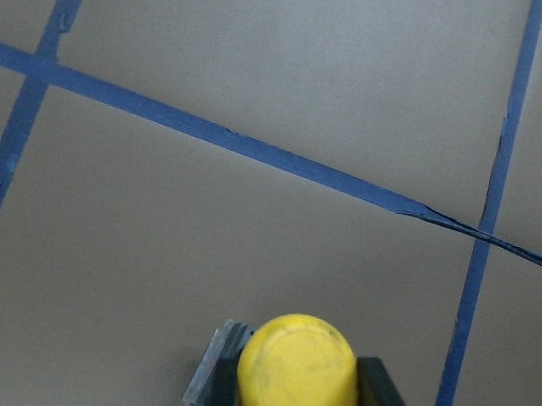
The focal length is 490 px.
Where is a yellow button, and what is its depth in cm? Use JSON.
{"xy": [297, 377], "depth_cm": 13.9}
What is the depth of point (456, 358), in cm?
26.2
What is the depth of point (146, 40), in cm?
22.9
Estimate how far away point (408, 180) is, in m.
0.261
